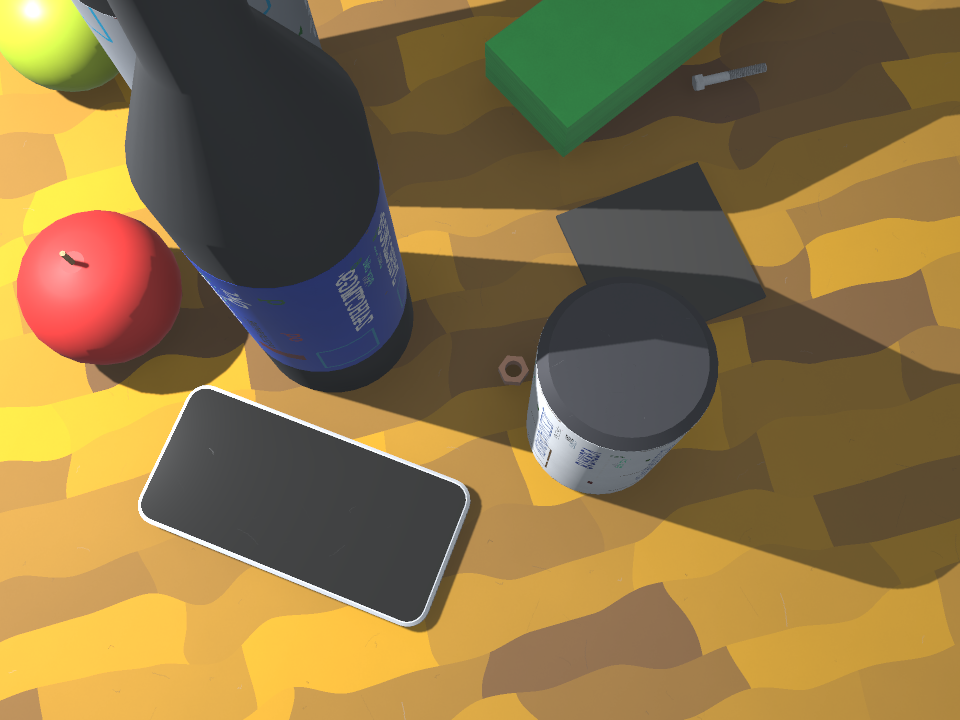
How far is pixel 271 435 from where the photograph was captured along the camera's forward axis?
1.513 ft

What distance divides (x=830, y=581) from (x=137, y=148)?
349 millimetres

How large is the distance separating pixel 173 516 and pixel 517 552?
160mm

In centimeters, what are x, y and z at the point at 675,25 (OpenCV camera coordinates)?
(9.8, -16.8, 49.0)

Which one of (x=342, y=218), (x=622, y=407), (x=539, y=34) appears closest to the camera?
(x=342, y=218)

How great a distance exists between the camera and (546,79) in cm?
48.3

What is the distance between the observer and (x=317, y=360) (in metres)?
0.42

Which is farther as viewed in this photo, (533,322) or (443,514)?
(533,322)

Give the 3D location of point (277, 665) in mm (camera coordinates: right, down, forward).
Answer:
(-92, 138, 441)

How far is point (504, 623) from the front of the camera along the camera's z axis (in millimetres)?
445

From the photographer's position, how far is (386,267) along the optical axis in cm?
38.2

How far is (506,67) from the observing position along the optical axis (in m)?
0.49

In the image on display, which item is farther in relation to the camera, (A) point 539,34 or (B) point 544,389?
(A) point 539,34

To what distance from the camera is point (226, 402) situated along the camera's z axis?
466 millimetres

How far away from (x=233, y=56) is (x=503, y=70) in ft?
0.88

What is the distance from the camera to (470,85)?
0.52 m

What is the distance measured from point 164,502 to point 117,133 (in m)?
0.20
